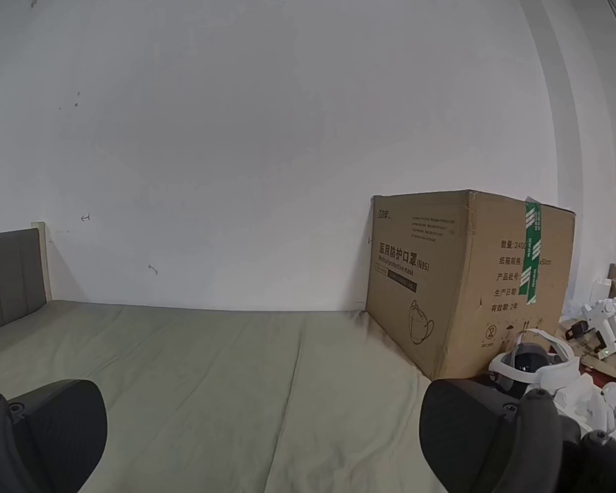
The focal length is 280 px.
How much distance lies between point [246, 437] and point [313, 246], point to point in inches? Reply in plain English. -> It comes to 32.5 inches.
What's the z-distance of point [388, 356] from the camera in inches? Reply in plain English. -> About 31.9 inches from the camera.
Is the distance from the camera to point [143, 74] greater than the distance to point [246, 437]? Reply YES or NO. -> YES
What is the depth value of point [303, 162] in inches? Reply in plain English. -> It's roughly 44.2 inches from the lens.
